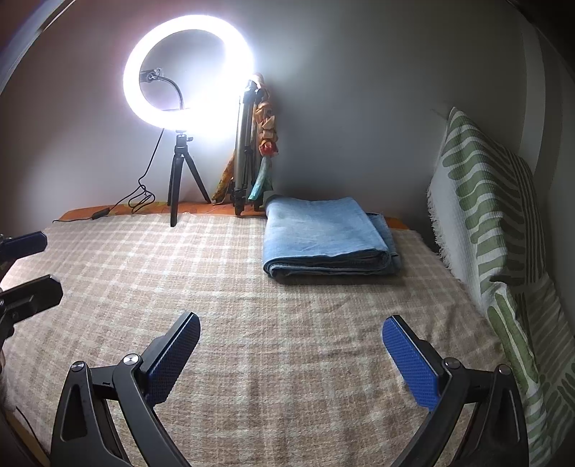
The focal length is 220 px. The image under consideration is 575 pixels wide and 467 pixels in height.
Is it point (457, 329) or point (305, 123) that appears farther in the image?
point (305, 123)

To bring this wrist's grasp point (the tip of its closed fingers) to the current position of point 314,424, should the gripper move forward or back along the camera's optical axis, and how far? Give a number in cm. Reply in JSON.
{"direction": "forward", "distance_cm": 4.3}

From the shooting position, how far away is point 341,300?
333 millimetres

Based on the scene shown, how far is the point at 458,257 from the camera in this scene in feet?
1.480

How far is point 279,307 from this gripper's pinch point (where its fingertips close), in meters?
0.183

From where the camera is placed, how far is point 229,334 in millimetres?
253

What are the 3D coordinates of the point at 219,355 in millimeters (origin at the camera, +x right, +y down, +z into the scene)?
(-82, 128, 226)

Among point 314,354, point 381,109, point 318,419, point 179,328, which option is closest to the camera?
point 179,328

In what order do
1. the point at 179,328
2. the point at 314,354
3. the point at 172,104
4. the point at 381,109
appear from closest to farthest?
1. the point at 179,328
2. the point at 314,354
3. the point at 172,104
4. the point at 381,109

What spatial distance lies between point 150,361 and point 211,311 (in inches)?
8.90

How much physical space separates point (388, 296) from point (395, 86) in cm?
54.9

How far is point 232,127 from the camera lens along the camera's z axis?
48.2cm

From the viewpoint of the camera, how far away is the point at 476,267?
0.404 m

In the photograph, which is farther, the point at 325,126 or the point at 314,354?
the point at 325,126

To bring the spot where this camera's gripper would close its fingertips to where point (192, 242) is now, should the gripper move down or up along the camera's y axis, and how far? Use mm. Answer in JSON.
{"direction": "up", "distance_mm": 43}

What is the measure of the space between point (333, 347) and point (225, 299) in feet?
0.531

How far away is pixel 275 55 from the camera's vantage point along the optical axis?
0.392m

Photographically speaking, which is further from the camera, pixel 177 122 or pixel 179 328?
pixel 177 122

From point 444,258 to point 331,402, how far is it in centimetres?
49.5

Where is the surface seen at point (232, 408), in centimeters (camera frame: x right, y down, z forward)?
(-5.8, 16.5, 17.6)

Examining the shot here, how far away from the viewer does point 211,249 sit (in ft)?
1.262

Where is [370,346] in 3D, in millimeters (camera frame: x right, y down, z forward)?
(110, 136, 264)

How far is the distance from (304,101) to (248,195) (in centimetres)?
28.2

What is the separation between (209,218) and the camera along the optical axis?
1.569 feet

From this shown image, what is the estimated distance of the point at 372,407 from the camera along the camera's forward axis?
0.618 ft

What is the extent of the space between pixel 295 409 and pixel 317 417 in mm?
25

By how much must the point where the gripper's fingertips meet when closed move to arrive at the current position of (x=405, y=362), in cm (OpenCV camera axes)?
(5.1, 1.6, -4.9)
